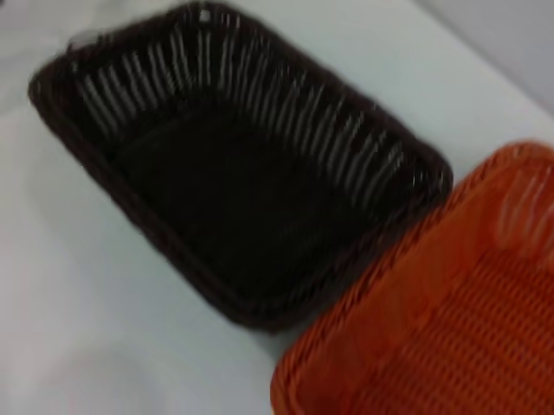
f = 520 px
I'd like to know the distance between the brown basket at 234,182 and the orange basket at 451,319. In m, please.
0.221 m
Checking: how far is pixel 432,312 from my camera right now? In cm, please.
41.5 cm
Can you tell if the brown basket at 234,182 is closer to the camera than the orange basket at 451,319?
no
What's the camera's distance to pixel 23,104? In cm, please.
53.8 cm
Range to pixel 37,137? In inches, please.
20.3 in
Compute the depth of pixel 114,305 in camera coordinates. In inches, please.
16.2 in
